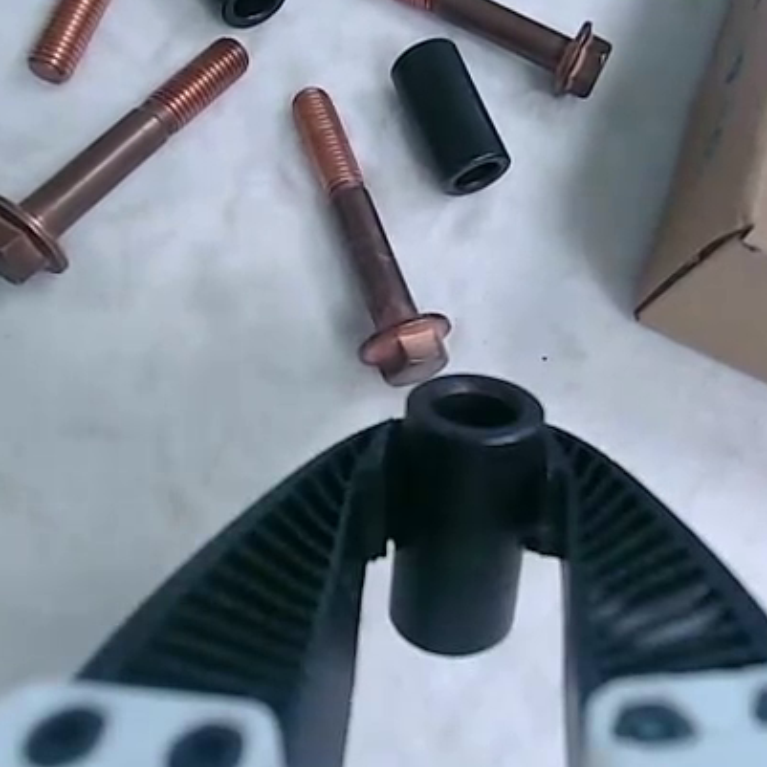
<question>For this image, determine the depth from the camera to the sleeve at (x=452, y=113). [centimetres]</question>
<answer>20.3 cm</answer>
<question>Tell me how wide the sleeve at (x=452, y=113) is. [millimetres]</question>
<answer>16 mm</answer>
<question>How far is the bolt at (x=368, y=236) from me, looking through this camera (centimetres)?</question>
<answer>19.4 cm</answer>
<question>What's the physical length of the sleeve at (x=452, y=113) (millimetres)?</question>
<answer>37 mm</answer>
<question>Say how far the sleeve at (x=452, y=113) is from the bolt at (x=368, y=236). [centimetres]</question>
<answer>3.6 cm</answer>
